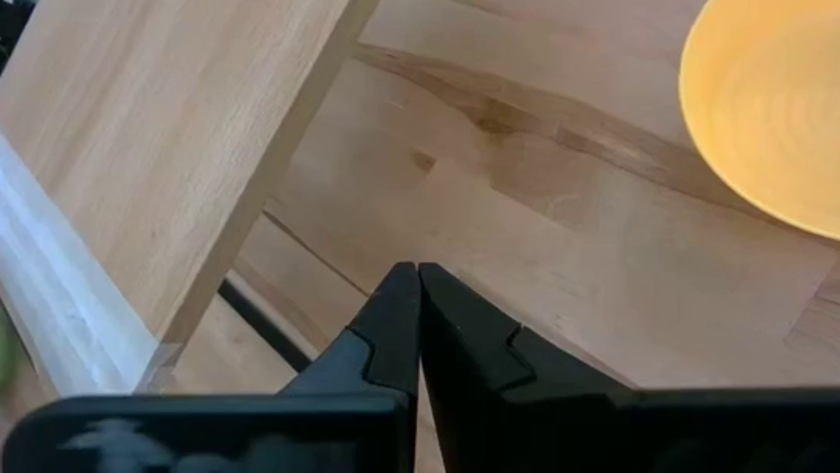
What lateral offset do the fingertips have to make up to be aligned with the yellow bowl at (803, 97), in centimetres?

Right 16 centimetres

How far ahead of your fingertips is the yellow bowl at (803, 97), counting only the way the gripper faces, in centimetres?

Approx. 11 centimetres

